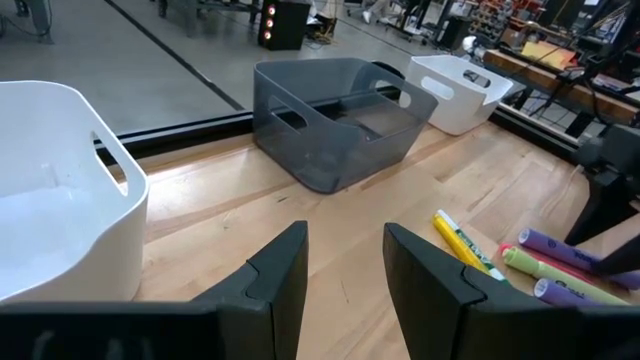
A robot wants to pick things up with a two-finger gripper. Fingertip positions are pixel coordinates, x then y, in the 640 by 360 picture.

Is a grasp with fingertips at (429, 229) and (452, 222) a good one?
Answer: Yes

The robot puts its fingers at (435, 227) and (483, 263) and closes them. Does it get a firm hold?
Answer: No

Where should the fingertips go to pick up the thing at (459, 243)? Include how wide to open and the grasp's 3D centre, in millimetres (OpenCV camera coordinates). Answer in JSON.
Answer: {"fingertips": [[437, 248], [477, 242]], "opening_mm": 54, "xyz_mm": [133, 61, 314]}

